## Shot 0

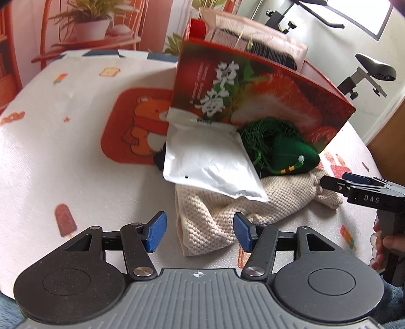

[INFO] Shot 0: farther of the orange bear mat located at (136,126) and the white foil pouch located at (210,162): The orange bear mat
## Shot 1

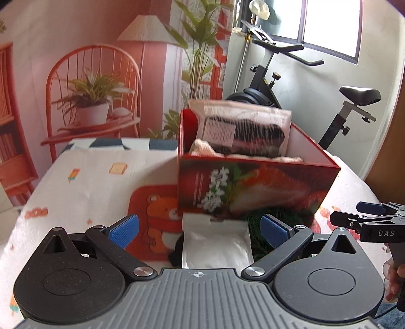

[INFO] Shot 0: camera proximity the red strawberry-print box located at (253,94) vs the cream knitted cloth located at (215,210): The cream knitted cloth
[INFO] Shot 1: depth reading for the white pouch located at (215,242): 27 centimeters
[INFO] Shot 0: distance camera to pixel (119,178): 20 centimeters
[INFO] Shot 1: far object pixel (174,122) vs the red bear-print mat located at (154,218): Pixel (174,122)
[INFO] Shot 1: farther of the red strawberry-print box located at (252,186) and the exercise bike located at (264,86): The exercise bike
